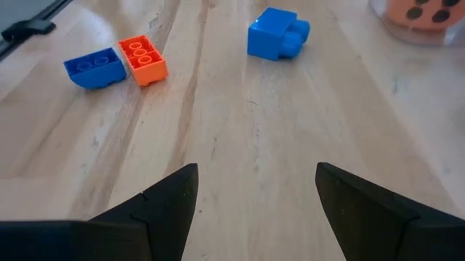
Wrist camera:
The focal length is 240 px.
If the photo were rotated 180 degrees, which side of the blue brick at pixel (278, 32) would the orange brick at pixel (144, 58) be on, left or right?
right
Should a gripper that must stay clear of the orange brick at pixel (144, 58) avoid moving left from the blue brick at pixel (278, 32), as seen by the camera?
yes
